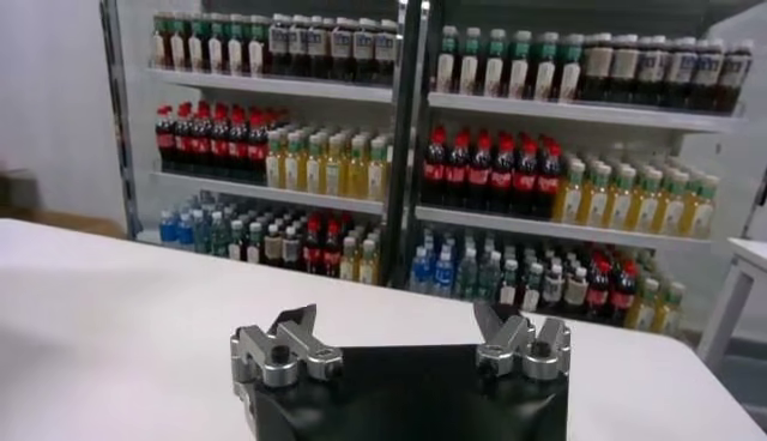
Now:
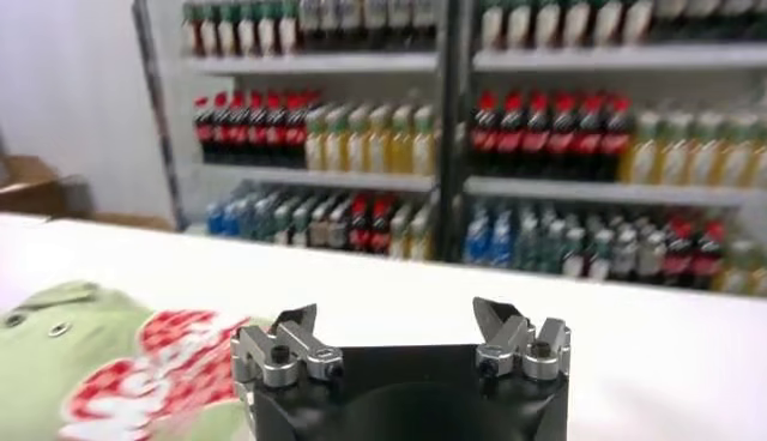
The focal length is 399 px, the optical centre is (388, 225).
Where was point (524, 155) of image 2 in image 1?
[470, 187]
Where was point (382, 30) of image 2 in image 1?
[347, 61]
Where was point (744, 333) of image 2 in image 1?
[605, 355]
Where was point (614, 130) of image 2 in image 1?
[549, 172]
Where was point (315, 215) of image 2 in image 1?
[271, 229]
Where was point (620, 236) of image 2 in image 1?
[551, 269]
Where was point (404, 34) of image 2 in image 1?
[365, 68]
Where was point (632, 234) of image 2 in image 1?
[561, 267]
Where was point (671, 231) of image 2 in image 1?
[594, 267]
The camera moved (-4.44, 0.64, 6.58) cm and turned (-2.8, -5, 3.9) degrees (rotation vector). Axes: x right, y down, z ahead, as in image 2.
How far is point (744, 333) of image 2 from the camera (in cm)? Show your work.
In image 1: (605, 355)
Lens distortion: small
Without the rotation = (605, 355) rotated by (2.8, 5, -3.9) degrees = (657, 323)
Parallax in x = 657 - 744 = -87 px
Pixels from centre = 657 - 388 = 269 px
Depth = (focal length × move right - pixels from centre × move ahead) / parallax = (399 × (-4.44) - 269 × 6.58) / (-87) = (-1771.56 - 1770.02) / (-87) = -3541.58 / (-87) = 40.7 cm
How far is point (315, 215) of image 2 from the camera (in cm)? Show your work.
In image 1: (271, 229)
Lens distortion: small
Without the rotation = (271, 229) rotated by (2.8, 5, -3.9) degrees = (308, 216)
Parallax in x = 308 - 315 = -7 px, too small to triangulate
Estimated depth ≈ 138.9 cm
